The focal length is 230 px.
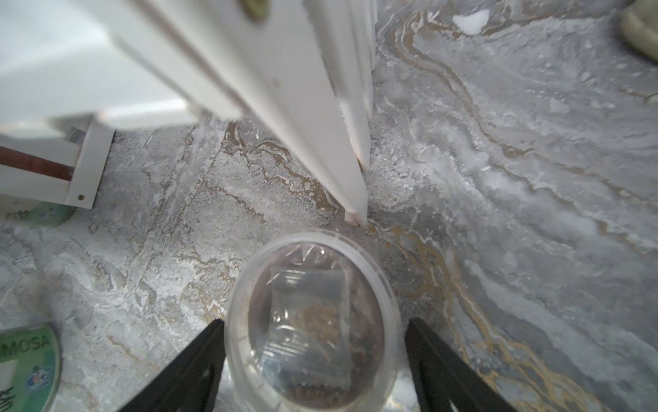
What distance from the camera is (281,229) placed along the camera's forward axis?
17.1 centimetres

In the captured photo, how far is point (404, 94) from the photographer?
0.163 metres

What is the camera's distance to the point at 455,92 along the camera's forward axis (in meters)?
0.153

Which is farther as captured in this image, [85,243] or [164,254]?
[85,243]

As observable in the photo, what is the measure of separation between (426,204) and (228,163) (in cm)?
15.9

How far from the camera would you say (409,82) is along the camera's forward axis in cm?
16.3

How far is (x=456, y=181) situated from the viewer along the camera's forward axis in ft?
0.468

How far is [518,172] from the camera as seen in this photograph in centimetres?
13.4

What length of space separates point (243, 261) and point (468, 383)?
15.0cm

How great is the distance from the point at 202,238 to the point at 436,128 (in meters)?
0.194

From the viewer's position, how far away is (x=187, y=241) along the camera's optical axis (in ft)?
0.642

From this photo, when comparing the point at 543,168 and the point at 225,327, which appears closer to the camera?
the point at 225,327

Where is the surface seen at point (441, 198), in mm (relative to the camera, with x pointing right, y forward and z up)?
(76, 143, 2)

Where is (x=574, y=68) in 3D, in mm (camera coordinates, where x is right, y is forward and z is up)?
(152, 136, 73)

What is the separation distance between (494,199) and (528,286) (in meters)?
0.045

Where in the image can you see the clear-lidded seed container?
[313,285]

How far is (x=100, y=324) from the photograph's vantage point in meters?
0.207

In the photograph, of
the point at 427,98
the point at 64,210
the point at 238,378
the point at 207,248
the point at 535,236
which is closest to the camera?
the point at 238,378
